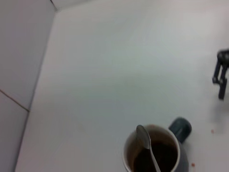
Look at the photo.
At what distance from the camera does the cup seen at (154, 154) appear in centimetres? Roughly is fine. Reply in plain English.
The cup seen at (154, 154) sits 36 cm from the camera.
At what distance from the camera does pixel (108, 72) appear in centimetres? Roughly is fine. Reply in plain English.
Pixel (108, 72) sits 51 cm from the camera.
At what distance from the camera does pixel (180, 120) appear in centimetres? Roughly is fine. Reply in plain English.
Pixel (180, 120) sits 33 cm from the camera.
